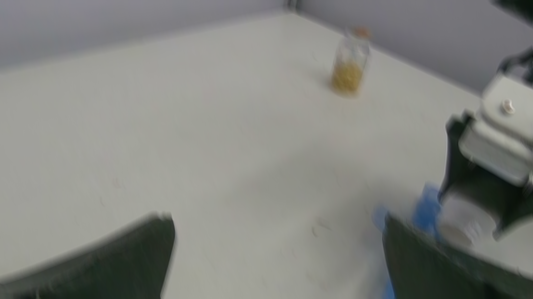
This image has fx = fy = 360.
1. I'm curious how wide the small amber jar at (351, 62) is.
around 4.9 centimetres
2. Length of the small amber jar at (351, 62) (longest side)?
around 9.9 centimetres
